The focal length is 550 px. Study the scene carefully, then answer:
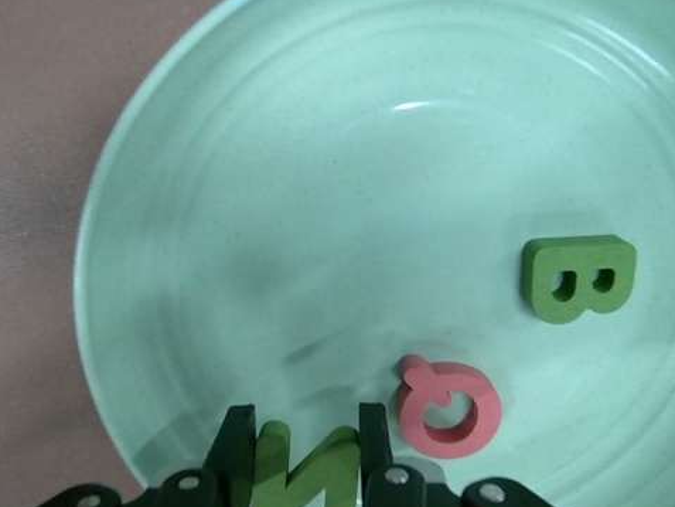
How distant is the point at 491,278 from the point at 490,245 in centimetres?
1.0

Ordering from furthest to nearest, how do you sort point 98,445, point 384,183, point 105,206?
point 98,445, point 384,183, point 105,206

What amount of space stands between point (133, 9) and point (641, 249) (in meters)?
0.16

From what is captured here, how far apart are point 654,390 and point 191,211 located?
15.4cm

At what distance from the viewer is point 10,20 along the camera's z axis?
0.14 meters

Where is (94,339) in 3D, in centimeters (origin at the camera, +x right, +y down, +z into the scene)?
(-6.4, 2.3, 14.6)

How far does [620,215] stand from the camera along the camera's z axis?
0.16 m

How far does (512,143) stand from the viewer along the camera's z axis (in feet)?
0.50

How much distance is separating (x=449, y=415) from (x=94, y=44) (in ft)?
0.50

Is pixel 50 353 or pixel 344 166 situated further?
pixel 50 353

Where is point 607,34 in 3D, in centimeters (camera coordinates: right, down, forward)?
(6.9, -5.6, 13.7)

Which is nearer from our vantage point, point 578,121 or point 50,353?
point 578,121

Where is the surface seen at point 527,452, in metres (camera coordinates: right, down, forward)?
(0.064, 0.067, 0.186)

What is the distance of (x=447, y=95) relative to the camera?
0.490 feet

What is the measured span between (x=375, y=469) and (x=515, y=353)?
0.240 ft

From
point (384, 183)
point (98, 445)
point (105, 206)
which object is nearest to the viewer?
point (105, 206)

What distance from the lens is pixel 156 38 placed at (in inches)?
5.79

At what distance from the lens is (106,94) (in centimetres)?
15.1

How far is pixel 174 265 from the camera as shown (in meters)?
0.16

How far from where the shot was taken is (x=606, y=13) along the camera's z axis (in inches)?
5.17

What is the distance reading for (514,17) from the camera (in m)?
0.14

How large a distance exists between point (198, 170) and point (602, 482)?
0.531ft
